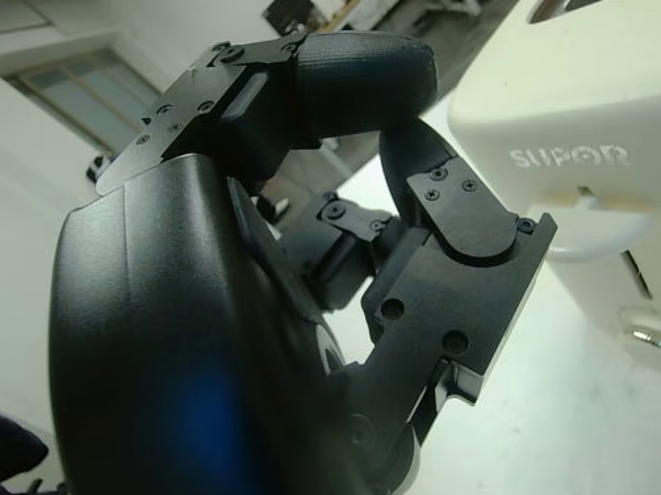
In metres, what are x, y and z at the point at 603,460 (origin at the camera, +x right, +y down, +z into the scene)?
(0.133, 0.103, 0.179)

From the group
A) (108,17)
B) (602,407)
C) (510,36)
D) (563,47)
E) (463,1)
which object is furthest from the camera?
(108,17)

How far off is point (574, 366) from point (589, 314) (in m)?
0.039

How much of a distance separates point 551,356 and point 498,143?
0.159 meters

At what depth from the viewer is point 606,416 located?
19.0 centimetres

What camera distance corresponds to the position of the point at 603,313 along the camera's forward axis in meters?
0.184

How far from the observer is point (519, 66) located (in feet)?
0.449

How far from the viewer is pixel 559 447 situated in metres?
0.196

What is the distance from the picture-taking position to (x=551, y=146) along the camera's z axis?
0.392 feet

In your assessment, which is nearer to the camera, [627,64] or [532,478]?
[627,64]

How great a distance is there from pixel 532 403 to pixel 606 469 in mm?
48

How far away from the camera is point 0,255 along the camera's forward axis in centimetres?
149.8

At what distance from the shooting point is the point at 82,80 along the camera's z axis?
2754 mm

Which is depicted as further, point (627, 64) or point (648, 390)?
point (648, 390)

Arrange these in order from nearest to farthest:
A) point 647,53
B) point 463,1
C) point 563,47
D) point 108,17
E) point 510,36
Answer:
point 647,53
point 563,47
point 510,36
point 463,1
point 108,17

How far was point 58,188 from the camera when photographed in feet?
6.056

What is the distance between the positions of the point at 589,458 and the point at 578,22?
194 millimetres

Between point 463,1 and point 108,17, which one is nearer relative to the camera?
point 463,1

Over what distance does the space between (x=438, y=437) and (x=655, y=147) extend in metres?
0.216

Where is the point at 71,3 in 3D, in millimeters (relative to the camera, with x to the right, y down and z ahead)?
(-1843, -1741, 2892)

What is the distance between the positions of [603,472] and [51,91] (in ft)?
10.333

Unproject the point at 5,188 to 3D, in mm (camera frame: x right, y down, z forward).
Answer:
(-1338, -243, 1672)

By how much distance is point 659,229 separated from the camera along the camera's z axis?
0.379ft
